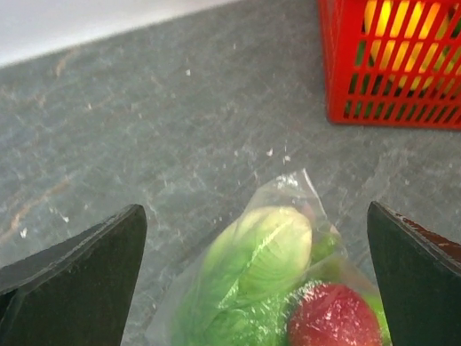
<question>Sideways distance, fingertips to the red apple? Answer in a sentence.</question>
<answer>Measured sideways from the fingers, the position of the red apple is 2.3 inches to the right.</answer>
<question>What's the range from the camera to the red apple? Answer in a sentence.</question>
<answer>The distance between the lens and the red apple is 11.4 inches.</answer>
